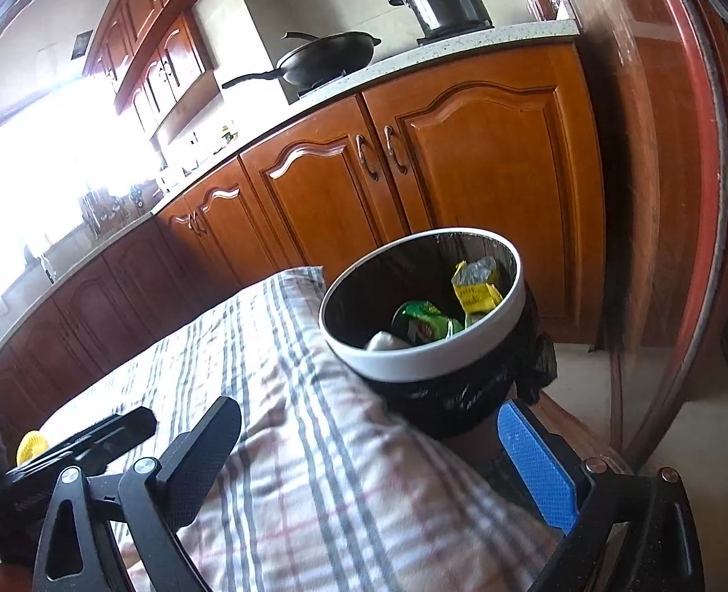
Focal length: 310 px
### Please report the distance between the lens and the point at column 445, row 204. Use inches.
25.5 inches

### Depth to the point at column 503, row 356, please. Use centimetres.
21.9 centimetres

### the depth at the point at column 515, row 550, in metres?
0.105 metres

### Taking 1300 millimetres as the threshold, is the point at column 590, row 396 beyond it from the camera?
no

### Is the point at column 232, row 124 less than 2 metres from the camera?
yes

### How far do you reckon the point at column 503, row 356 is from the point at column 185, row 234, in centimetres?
146.2 centimetres

